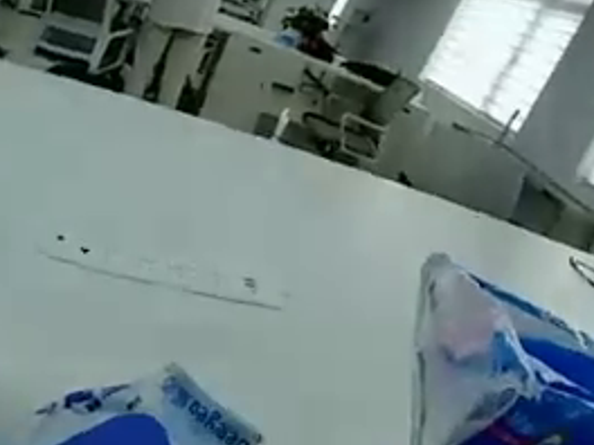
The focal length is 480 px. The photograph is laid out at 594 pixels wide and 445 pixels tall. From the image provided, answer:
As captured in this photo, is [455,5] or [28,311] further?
[455,5]

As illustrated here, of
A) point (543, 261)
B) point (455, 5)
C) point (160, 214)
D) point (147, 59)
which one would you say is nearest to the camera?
point (160, 214)

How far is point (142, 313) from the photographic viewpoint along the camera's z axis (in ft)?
1.433

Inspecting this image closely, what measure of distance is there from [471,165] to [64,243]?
4.982ft

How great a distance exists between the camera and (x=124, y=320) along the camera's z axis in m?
0.418

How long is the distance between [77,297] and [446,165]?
1.497 m

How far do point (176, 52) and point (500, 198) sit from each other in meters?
1.997

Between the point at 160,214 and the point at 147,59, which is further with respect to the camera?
the point at 147,59

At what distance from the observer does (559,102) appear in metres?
2.766

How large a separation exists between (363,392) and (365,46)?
5.995 meters

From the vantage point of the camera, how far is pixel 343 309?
0.574 meters

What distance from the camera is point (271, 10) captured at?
540.8 cm

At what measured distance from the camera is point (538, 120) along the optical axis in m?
2.913

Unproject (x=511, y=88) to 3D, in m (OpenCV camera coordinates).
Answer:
(1.637, -1.085, 3.353)

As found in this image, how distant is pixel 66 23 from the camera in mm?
2202

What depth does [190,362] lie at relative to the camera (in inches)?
15.91

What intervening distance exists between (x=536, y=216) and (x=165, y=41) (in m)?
2.227

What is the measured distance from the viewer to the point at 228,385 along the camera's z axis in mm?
397

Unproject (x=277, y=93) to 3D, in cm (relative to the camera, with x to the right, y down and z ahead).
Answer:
(-16.0, -89.7, 325.2)

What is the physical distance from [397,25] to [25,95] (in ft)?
17.535

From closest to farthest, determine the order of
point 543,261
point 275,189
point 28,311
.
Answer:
point 28,311 → point 275,189 → point 543,261

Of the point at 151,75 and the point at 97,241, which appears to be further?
the point at 151,75

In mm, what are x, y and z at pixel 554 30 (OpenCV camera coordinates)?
(1876, -1527, 3031)
